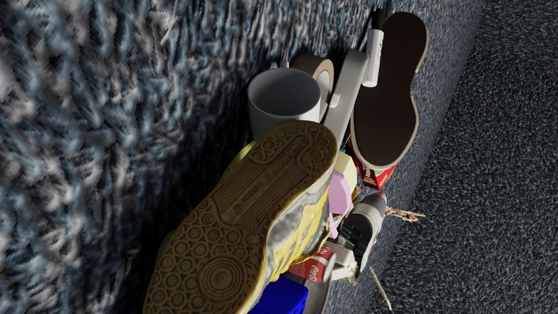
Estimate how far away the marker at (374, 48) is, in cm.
79.3
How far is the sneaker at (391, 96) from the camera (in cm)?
86.5
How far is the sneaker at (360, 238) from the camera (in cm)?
101.8
